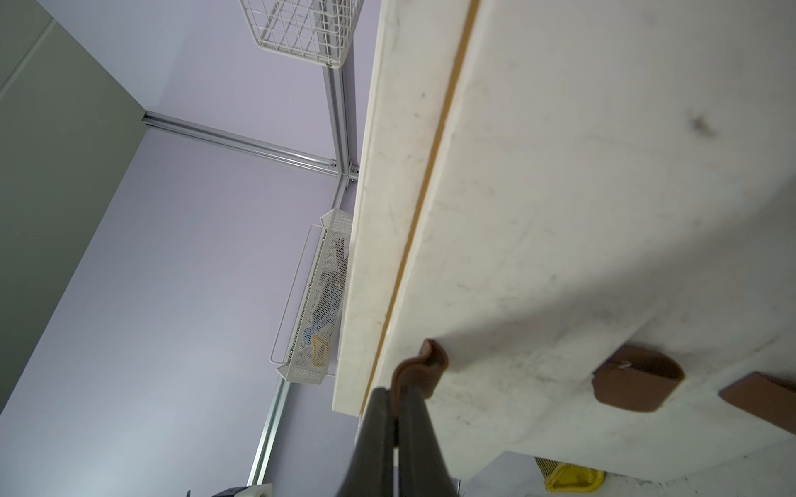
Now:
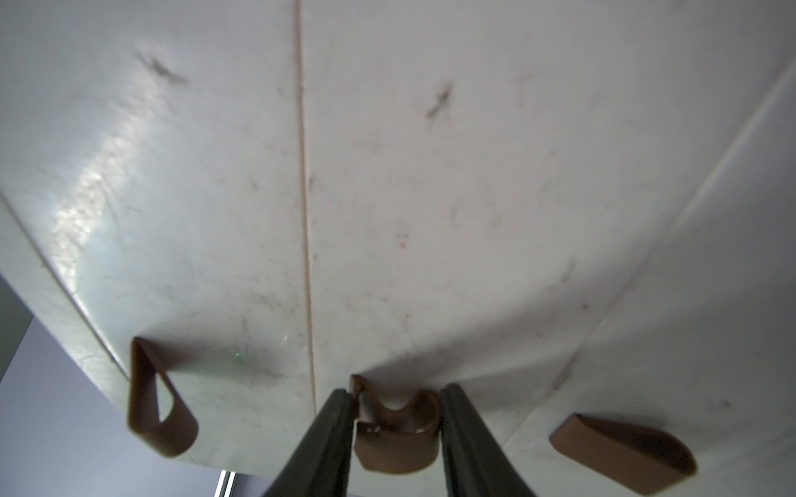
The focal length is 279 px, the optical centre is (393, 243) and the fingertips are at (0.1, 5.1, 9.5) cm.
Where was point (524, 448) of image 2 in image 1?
[692, 401]
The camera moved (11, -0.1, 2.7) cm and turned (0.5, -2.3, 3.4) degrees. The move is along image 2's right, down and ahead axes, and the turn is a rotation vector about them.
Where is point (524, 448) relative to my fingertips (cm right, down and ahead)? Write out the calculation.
In image 1: (692, 401)
Lens distortion: small
With the camera's turn undone = (692, 401) rotated by (-0.5, 2.3, -3.4) degrees = (728, 392)
Shift in x = 728 - 524 = 204 px
Pixels from centre = 728 - 393 = 335 px
Depth = (focal length × move right - pixels from centre × move ahead) / shift = (279 × 11 - 335 × 2.7) / 204 = (3069 - 904.5) / 204 = 2164.5 / 204 = 10.6 cm
Right of the camera ≈ 5.0 cm
Down from the camera ≈ 7.3 cm
From the fingertips = (right, down, depth) - fingertips = (5.0, 7.3, 10.6) - (0.1, 5.1, 9.5) = (4.9, 2.2, 1.1) cm
If I closed now, would that point be between the fingertips? no
